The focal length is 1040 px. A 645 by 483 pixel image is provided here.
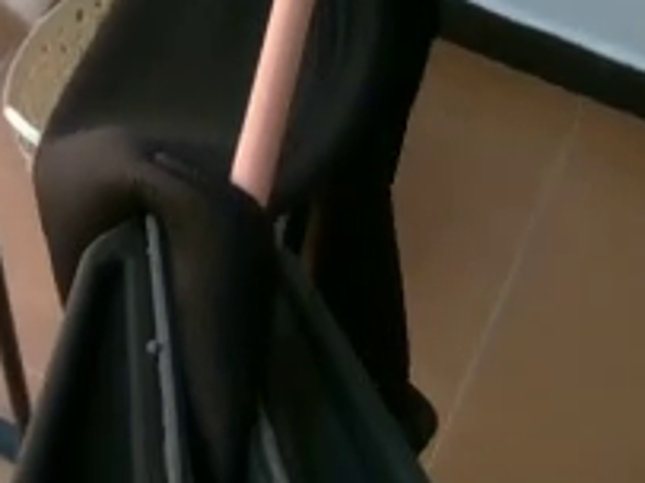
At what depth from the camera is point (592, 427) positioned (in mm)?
1383

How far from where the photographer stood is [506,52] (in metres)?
1.661

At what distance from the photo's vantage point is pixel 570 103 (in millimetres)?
1655

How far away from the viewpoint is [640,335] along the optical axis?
146.3 centimetres

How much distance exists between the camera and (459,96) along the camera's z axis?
1637mm

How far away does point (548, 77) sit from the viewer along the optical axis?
166.4cm

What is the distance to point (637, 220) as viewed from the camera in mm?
1559
